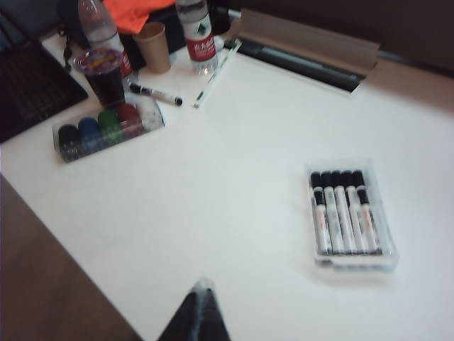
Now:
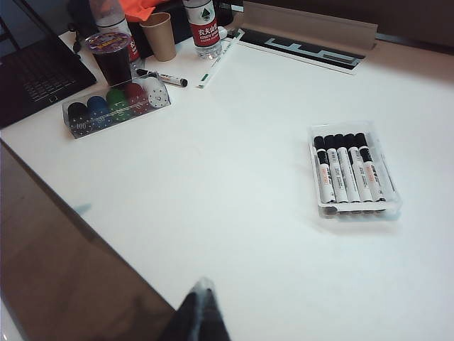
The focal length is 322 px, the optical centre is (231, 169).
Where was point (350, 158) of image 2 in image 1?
[347, 200]
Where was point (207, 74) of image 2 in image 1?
[203, 91]
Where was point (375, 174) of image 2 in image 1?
[372, 219]
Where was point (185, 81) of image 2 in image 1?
[180, 100]
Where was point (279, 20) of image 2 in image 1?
[277, 31]
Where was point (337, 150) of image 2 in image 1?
[334, 189]
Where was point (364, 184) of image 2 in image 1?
[361, 231]
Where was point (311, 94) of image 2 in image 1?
[309, 120]
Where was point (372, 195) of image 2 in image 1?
[369, 243]
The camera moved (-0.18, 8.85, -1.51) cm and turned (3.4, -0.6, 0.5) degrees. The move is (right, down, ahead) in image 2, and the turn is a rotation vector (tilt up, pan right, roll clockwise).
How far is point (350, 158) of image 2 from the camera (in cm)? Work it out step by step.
Same point in image 1: (347, 200)
Lens distortion: small
Corrected for the turn = (347, 200) rotated by (-3.4, 0.6, -0.5) degrees = (352, 219)
Shift in y = 219 - 158 = 61 px
Pixels from centre = 219 - 169 = 50 px
Depth = (focal length * move down - pixels from centre * move ahead) / shift = (322 * 8.85 - 50 * (-1.51)) / 61 = (2849.7 - (-75.5)) / 61 = 2925.2 / 61 = 48.0 cm
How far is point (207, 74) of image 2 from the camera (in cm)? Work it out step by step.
Same point in image 1: (203, 91)
Lens distortion: small
Corrected for the turn = (203, 91) rotated by (-3.4, 0.6, -0.5) degrees = (206, 111)
Shift in y = 111 - 74 = 37 px
Pixels from centre = 111 - 169 = -58 px
Depth = (focal length * move down - pixels from centre * move ahead) / shift = (322 * 8.85 - (-58) * (-1.51)) / 37 = (2849.7 - 87.58) / 37 = 2762.12 / 37 = 74.7 cm
